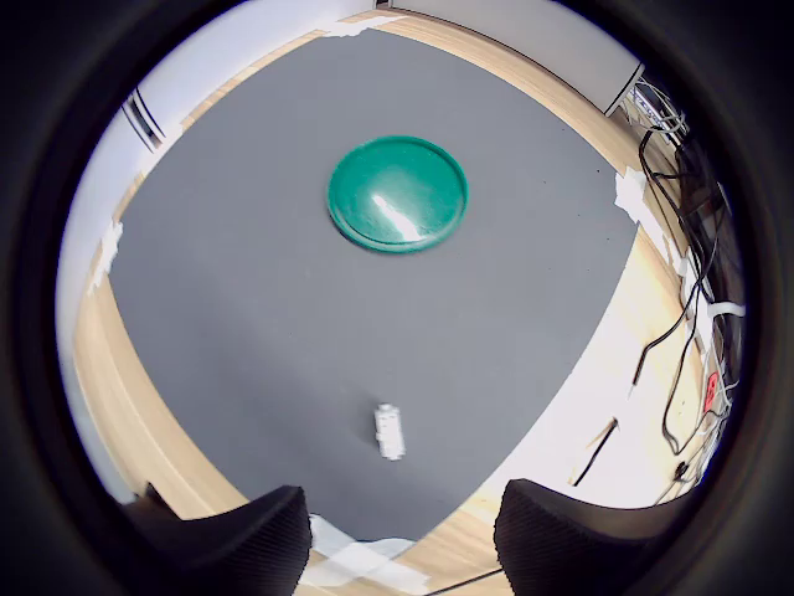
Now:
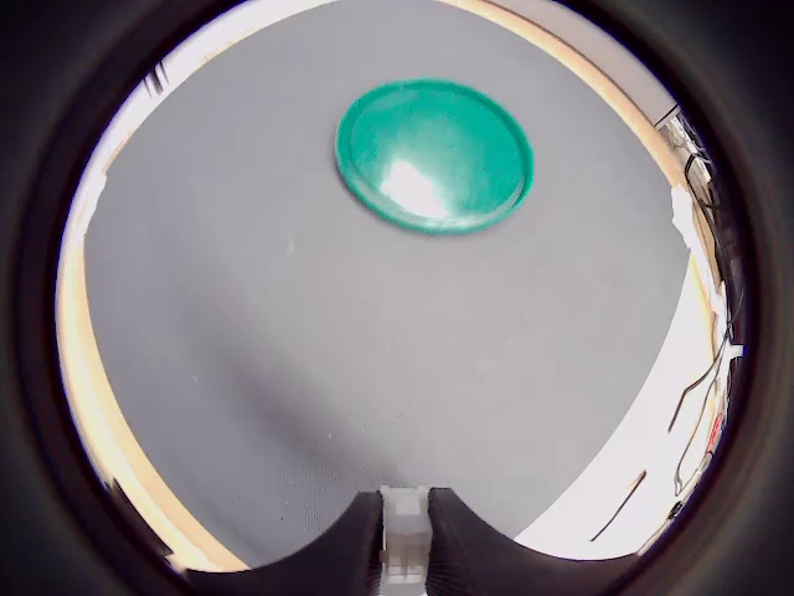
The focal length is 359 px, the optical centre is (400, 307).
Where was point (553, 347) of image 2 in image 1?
[498, 315]
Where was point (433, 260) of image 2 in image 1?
[405, 267]
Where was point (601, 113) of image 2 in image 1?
[541, 119]
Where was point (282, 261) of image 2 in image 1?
[306, 279]
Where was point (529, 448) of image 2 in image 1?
[492, 390]
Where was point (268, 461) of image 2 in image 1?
[309, 418]
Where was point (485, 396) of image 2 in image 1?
[452, 353]
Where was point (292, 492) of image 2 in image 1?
[327, 440]
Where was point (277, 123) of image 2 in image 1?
[284, 179]
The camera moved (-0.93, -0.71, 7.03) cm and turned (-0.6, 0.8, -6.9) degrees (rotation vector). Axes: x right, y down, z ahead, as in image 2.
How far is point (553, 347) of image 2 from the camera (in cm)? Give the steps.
Match in image 1: (498, 315)
Lens distortion: too large to triangulate
Depth by eye: about 13.2 cm
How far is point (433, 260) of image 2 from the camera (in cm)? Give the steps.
Match in image 1: (405, 267)
Lens distortion: small
Without the rotation = (405, 267) rotated by (0.6, -0.8, 6.9) degrees = (405, 264)
Disparity in x = 405 - 433 = -28 px
Pixels from centre = 405 - 400 = 5 px
Depth = (focal length * move right - pixels from centre * move ahead) / disparity = (359 * (-0.93) - 5 * 7.03) / (-28) = (-333.87 - 35.15) / (-28) = -369.02 / (-28) = 13.2 cm
